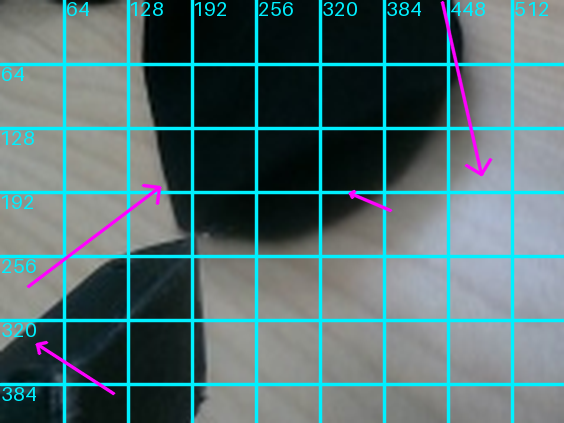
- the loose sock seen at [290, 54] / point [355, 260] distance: 2.1 inches.
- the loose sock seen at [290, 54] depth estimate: 6.8 inches.
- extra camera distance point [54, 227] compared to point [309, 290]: 1.4 inches.
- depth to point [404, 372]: 5.4 inches.
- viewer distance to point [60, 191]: 7.8 inches.
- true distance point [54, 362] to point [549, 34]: 5.6 inches.
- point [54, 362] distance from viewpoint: 2.8 inches.
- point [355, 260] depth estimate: 6.1 inches.
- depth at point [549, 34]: 6.6 inches.
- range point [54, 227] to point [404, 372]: 4.0 inches.
